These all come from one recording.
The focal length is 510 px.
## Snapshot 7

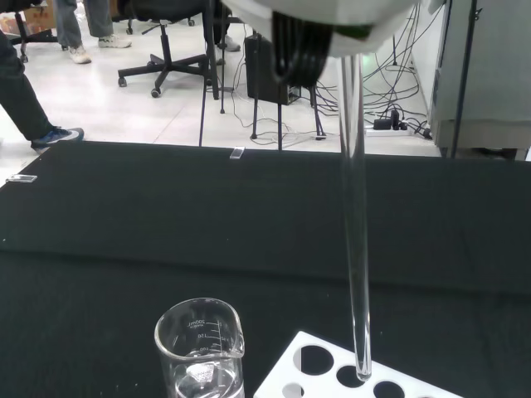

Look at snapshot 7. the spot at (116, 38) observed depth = 14 feet
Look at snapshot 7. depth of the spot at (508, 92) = 7 feet
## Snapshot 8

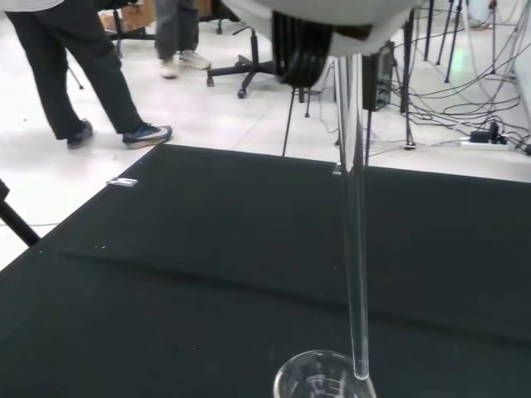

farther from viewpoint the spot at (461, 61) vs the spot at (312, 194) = the spot at (461, 61)
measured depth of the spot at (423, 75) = 11 feet
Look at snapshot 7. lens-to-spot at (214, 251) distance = 2 feet
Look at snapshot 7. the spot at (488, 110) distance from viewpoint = 7 feet
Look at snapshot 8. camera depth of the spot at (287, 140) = 9 feet
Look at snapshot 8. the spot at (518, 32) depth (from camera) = 10 feet
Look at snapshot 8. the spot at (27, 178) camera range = 8 feet
